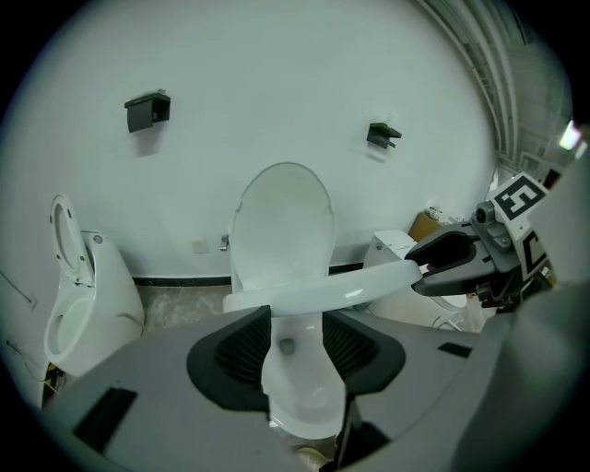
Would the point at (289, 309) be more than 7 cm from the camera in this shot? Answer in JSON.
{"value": true}
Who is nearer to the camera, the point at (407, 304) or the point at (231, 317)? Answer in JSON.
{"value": "point at (231, 317)"}
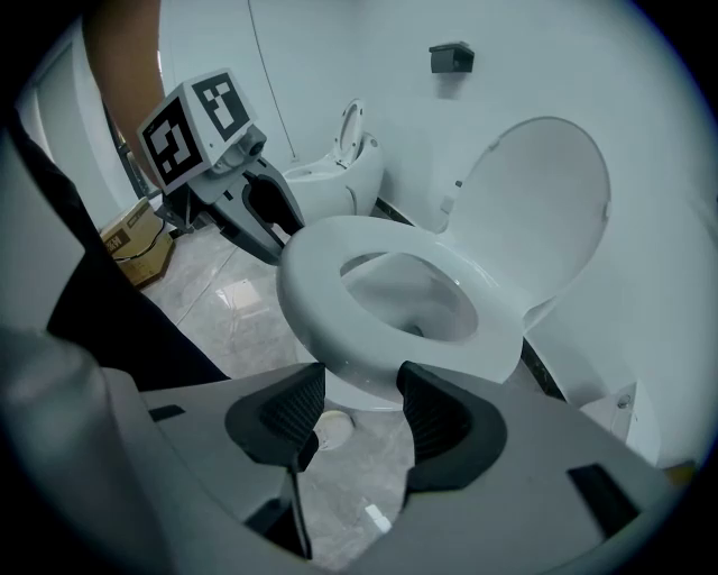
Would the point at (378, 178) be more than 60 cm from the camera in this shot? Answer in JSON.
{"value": true}
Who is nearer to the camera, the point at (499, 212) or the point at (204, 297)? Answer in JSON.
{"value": "point at (499, 212)"}
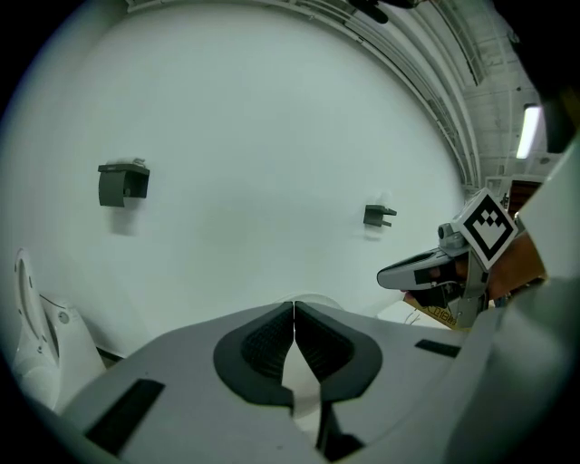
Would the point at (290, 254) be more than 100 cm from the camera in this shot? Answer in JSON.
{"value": false}
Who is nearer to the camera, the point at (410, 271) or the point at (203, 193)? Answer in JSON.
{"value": "point at (410, 271)"}
